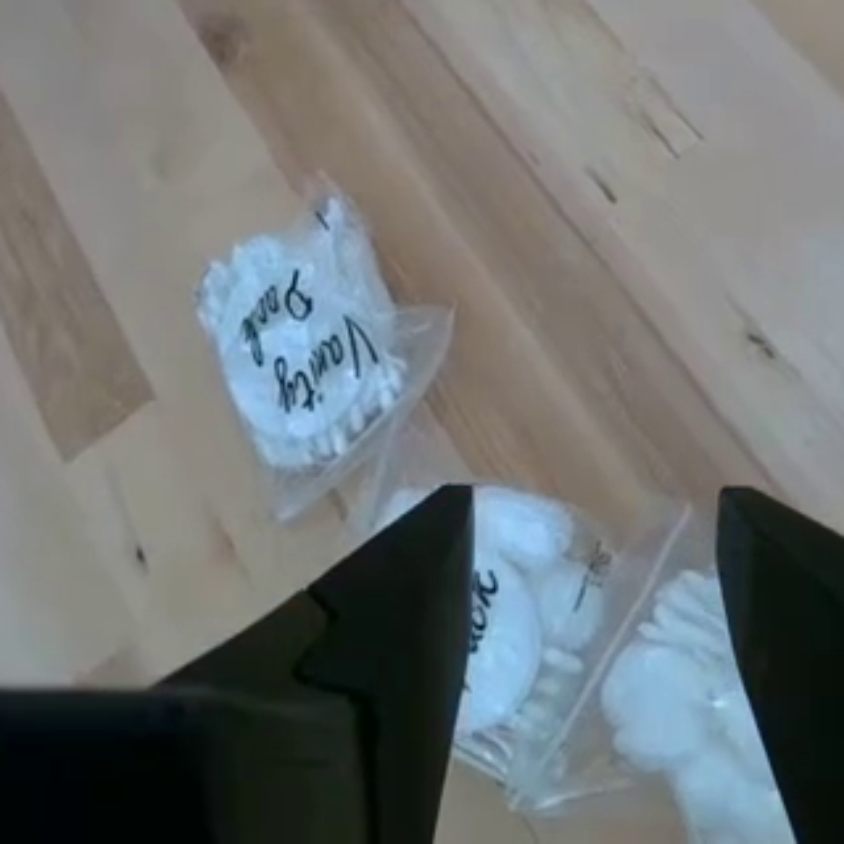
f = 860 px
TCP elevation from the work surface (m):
0.169
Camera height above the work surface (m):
0.279
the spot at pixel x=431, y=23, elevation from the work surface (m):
0.000
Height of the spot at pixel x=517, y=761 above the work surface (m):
0.017
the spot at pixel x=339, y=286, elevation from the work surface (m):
0.033
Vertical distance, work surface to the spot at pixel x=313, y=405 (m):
0.026
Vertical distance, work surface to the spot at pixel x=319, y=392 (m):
0.026
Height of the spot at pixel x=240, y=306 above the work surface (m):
0.034
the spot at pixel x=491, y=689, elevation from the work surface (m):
0.025
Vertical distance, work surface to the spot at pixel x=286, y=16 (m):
0.000
